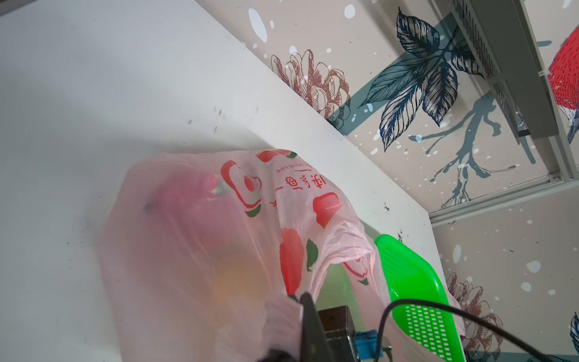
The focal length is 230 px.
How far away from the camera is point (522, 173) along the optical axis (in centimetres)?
72.3

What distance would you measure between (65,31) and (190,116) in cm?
16.3

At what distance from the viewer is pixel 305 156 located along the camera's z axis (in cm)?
51.4

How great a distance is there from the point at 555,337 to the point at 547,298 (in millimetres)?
87

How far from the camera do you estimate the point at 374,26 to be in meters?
0.477

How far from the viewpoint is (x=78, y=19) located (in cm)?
30.1

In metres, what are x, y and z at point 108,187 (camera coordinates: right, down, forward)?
(-0.196, 0.006, 0.255)

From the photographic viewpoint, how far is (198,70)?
40.2 cm

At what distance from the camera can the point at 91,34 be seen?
0.304 m

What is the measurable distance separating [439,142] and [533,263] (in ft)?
1.428

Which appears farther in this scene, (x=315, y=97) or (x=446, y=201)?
(x=446, y=201)

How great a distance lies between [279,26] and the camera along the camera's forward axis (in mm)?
497

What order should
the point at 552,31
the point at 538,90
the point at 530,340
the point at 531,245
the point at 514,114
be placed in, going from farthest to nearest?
the point at 531,245 > the point at 530,340 > the point at 552,31 > the point at 514,114 > the point at 538,90

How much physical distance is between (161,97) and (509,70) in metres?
0.546

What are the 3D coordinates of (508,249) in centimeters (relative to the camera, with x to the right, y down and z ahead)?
(71.5, 20.8, 72.3)

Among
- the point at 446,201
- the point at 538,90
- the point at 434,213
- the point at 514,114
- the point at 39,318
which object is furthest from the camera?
the point at 434,213

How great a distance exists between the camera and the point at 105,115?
28.0 cm

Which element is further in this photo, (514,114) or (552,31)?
(552,31)

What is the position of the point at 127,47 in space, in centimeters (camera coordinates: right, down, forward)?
(-23.3, -18.0, 33.0)

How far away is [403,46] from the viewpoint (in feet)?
1.643

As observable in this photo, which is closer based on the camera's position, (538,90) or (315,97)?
(538,90)

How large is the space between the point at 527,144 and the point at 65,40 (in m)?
1.039

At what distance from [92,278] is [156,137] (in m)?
0.165
